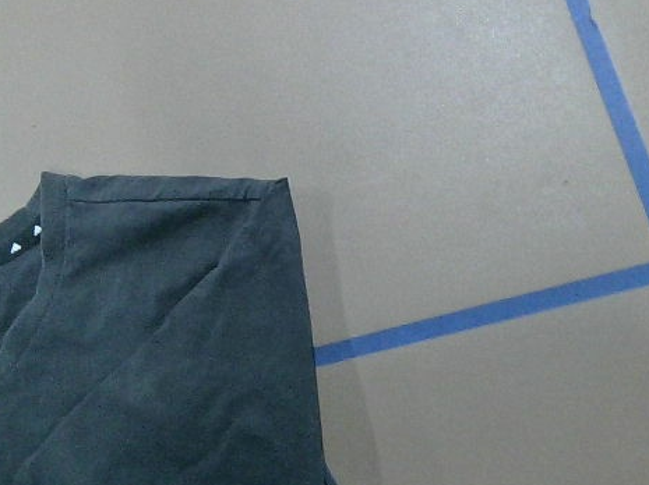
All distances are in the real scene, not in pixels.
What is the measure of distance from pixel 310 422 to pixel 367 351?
4.5cm

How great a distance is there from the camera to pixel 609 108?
1.052ft

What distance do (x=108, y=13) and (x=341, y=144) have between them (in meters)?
0.188

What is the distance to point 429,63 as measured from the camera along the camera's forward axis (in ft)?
1.151

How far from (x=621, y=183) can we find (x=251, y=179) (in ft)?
0.611

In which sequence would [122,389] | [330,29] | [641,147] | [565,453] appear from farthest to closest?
[330,29] > [122,389] > [641,147] > [565,453]

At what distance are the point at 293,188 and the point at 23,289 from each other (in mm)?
175

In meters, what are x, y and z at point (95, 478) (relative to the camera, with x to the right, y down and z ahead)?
(-0.119, 0.123, 0.330)

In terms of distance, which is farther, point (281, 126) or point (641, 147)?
point (281, 126)

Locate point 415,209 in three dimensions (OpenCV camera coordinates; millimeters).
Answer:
(46, -17, 332)

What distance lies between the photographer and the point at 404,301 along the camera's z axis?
321 mm

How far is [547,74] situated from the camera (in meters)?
0.333

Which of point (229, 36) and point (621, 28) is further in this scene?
point (229, 36)

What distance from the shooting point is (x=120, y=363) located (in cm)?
34.9

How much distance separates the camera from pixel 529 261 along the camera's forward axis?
0.311 meters

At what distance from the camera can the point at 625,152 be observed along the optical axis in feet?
1.028

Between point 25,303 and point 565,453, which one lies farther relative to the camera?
point 25,303

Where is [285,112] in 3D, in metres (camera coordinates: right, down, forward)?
(-0.022, -0.074, 0.366)

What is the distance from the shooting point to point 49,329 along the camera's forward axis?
36.6cm

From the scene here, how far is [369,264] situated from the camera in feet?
1.086

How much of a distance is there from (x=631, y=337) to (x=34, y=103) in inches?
14.58

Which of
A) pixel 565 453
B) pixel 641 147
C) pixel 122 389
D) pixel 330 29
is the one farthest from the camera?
pixel 330 29

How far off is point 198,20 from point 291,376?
22.6 cm
